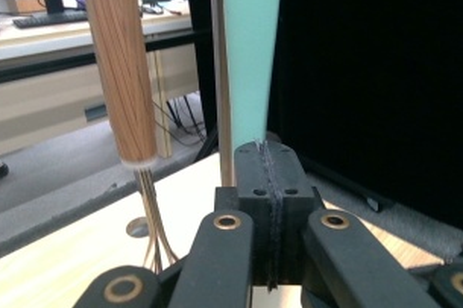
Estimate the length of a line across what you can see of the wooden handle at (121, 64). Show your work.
Actual size ≈ 1.7 cm
Endpoints: (99, 68), (146, 60)
Apparent size = √((146 − 99)² + (68 − 60)²) = 48 px
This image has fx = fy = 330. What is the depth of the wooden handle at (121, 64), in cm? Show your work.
Distance = focal length × actual size / apparent size = 330 × 1.7 / 48 = 11.7 cm
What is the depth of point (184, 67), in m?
1.68
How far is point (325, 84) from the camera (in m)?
1.27
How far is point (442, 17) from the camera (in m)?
0.91
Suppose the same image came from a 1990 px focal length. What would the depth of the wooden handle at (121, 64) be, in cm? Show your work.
Distance = focal length × actual size / apparent size = 1990 × 1.7 / 48 = 70.5 cm
